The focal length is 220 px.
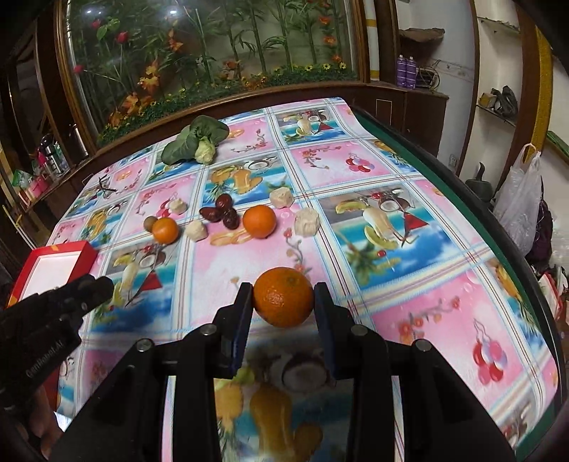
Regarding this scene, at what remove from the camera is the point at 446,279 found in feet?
0.49

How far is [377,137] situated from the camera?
0.36m

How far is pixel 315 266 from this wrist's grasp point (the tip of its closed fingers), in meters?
0.06

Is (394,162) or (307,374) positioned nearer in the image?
(307,374)

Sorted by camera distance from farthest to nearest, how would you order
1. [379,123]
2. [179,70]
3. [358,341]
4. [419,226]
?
1. [179,70]
2. [379,123]
3. [419,226]
4. [358,341]

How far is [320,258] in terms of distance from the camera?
0.19m

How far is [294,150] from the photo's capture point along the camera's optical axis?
0.34 metres

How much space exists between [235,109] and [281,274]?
3.745 feet

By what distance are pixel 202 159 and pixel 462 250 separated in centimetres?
39.4

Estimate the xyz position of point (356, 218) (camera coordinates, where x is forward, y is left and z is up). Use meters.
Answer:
(0.216, -0.077, 0.016)

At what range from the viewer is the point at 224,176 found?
12.36 inches

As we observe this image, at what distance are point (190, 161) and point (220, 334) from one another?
0.39 meters

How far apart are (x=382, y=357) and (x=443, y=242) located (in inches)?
6.93

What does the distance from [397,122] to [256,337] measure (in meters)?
1.34

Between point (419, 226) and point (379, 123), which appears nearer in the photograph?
point (419, 226)

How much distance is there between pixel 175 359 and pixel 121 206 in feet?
1.21

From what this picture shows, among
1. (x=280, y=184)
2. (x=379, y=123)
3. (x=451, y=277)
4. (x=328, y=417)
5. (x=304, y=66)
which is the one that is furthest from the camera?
(x=304, y=66)

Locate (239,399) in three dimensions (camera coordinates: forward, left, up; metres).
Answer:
(0.114, 0.028, -0.110)

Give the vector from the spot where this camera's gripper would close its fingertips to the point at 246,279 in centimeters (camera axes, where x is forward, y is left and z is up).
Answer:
(5.4, 3.1, -0.2)

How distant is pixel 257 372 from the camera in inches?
5.01

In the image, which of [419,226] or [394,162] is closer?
[419,226]

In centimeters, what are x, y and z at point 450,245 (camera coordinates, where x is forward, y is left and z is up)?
(17.2, -16.9, -1.1)

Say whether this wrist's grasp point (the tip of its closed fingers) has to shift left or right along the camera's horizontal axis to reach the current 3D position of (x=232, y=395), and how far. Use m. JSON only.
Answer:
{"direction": "left", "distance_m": 0.035}

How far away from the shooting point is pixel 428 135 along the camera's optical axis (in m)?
1.08

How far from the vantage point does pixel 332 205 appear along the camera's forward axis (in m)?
0.23

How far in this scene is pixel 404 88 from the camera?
0.89 meters

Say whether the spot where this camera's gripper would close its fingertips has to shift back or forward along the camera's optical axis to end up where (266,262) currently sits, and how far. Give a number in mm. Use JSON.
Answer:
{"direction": "forward", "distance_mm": 64}
